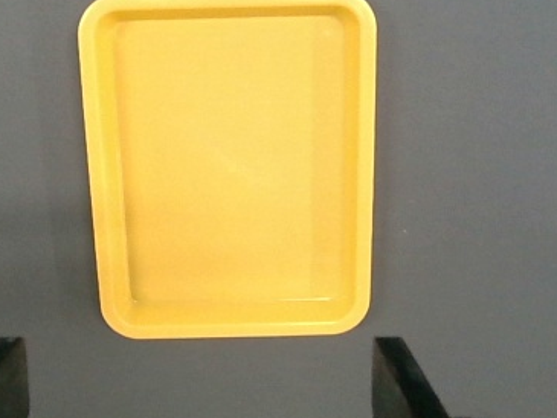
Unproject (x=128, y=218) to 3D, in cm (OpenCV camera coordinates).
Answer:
(-15.0, 1.0, 58.3)

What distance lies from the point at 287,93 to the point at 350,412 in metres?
0.353

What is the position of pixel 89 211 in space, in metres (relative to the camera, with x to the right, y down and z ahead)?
(-0.190, 0.002, 0.580)

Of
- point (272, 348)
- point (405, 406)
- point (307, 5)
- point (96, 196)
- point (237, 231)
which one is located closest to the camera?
point (405, 406)

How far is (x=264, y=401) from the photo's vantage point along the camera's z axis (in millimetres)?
658

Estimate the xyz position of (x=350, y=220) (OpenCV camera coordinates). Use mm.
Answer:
(69, 10, 592)

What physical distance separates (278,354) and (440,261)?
0.633 feet

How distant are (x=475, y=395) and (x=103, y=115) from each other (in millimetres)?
490

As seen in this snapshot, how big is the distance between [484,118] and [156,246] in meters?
0.344

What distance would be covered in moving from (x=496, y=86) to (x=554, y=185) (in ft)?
0.388

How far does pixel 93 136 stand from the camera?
533mm

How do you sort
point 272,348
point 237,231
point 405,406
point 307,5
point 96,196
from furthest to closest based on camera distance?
1. point 272,348
2. point 237,231
3. point 96,196
4. point 307,5
5. point 405,406

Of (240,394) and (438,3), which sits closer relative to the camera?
(438,3)

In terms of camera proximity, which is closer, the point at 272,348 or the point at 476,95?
the point at 476,95

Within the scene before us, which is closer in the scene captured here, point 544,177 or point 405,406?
point 405,406

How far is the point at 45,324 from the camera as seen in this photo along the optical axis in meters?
0.614

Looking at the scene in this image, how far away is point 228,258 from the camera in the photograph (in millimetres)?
603

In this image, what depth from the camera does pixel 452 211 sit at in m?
0.605

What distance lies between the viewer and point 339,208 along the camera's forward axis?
23.41 inches

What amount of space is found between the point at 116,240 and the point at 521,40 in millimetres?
430

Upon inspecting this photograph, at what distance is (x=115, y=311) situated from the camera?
58.6cm

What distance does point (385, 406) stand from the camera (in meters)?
0.144

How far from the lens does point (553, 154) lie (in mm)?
595
